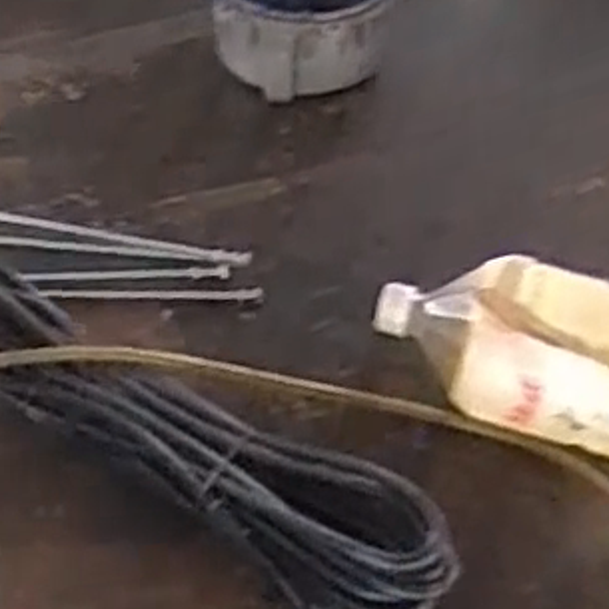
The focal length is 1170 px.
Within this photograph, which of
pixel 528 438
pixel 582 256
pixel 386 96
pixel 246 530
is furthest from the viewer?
pixel 386 96

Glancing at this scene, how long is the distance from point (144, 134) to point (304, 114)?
12.7 cm

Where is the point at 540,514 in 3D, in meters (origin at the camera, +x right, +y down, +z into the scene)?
(0.136, 0.122, 0.702)

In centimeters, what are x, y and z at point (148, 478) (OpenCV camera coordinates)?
(-8.8, 9.8, 65.9)

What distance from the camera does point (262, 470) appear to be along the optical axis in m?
0.63

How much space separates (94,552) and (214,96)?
39.9 centimetres

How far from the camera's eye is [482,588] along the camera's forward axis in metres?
0.66

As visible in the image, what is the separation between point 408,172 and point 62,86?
0.905 feet

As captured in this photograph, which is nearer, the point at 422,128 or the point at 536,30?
the point at 422,128

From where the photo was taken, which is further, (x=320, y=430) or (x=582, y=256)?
(x=582, y=256)

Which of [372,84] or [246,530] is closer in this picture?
[246,530]

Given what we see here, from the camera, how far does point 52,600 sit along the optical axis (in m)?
0.63

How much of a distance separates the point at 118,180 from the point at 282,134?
0.450 ft

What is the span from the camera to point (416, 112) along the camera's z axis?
90.6 centimetres

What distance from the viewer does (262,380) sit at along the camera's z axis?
713mm

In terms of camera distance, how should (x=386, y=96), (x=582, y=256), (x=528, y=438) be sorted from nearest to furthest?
(x=528, y=438), (x=582, y=256), (x=386, y=96)

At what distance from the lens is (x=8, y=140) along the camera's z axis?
0.87 m

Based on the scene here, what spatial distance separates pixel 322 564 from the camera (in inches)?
23.72

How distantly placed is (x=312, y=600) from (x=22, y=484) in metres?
0.18

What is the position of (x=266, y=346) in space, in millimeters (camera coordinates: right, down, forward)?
(-25, 27, 766)

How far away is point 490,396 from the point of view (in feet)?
2.29

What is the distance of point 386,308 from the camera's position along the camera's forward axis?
0.72 m

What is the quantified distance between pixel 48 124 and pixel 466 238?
12.81 inches
